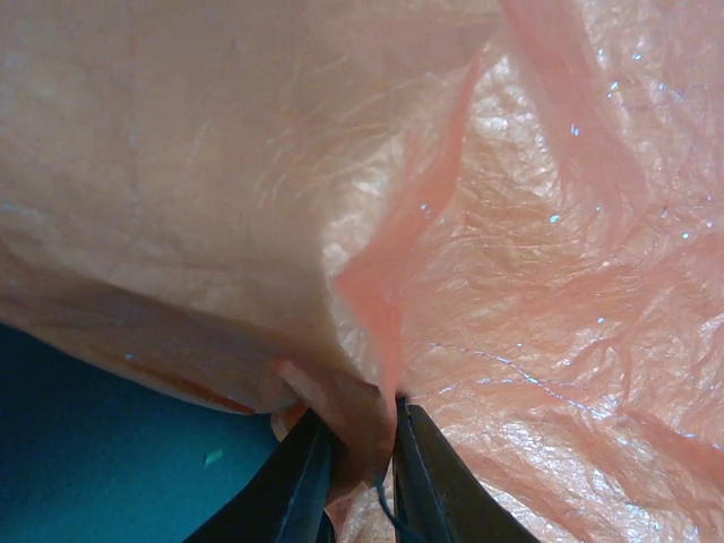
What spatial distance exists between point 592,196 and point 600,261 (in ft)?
0.084

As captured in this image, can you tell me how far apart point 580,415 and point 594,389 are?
1.2 centimetres

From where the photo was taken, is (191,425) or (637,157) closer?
(191,425)

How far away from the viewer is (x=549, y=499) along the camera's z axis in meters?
0.154

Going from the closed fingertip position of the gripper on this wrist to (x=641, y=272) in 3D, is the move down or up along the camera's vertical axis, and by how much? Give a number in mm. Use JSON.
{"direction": "up", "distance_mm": 34}

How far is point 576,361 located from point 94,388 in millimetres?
157

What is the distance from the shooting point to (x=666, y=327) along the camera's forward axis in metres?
0.179

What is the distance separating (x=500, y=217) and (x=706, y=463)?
0.427 ft

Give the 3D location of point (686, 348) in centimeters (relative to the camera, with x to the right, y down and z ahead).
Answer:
(13.3, 3.0, 18.0)

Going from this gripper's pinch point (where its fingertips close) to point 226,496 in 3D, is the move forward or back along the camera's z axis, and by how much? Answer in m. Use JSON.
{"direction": "forward", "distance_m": 0.025}

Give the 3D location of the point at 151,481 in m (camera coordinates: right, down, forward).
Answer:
(-0.054, 0.052, 0.111)

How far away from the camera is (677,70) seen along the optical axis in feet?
0.626

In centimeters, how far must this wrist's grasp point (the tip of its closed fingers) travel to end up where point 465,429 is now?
6.2

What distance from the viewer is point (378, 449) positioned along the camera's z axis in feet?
0.293

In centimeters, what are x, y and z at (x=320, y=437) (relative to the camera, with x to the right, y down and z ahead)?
(-0.7, 2.8, 7.7)

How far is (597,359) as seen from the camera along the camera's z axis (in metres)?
0.168

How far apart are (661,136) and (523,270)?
95mm

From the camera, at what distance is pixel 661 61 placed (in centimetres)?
18.9

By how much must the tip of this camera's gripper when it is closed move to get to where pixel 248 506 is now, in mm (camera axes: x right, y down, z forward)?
(-15, -4, -41)

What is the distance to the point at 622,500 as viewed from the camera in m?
0.164

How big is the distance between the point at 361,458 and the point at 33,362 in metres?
0.080

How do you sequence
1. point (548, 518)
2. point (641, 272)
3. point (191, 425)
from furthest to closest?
1. point (641, 272)
2. point (548, 518)
3. point (191, 425)

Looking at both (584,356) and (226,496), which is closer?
(226,496)

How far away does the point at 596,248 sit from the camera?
0.168m

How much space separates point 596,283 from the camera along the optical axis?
0.559 feet

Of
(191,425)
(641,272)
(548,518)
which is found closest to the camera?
(191,425)
